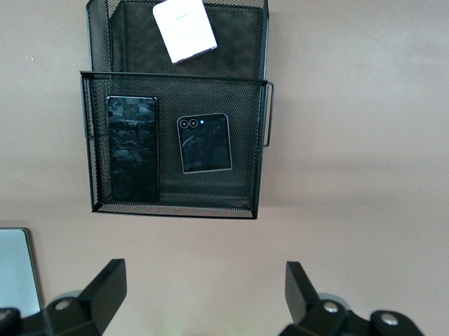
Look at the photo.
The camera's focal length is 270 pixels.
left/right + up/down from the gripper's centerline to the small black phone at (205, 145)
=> Left by 17 mm, up by 67 mm
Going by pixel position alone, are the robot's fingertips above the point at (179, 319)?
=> Yes
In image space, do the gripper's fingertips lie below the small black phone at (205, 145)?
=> Yes
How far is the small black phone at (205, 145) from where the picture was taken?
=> ~384 mm
